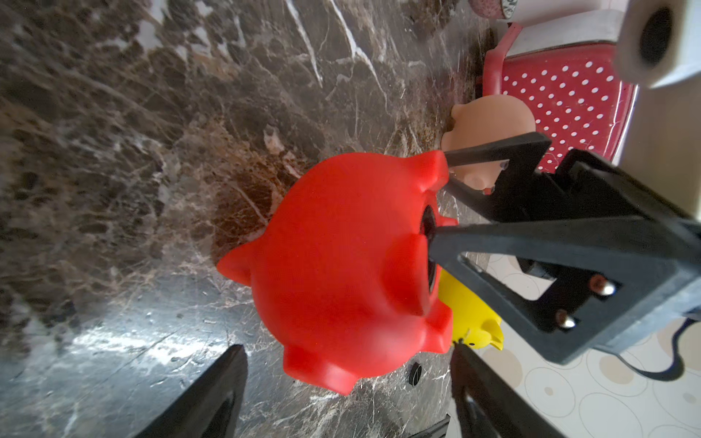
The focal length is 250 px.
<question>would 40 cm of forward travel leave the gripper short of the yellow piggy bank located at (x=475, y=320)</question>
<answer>no</answer>
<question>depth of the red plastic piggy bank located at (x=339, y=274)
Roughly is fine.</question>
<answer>10 cm</answer>
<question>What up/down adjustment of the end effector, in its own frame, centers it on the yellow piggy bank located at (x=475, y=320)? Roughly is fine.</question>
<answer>down: 20 cm</answer>
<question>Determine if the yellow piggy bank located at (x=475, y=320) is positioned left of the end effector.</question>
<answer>no</answer>
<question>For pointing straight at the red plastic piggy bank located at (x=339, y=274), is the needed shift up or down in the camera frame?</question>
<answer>up</answer>
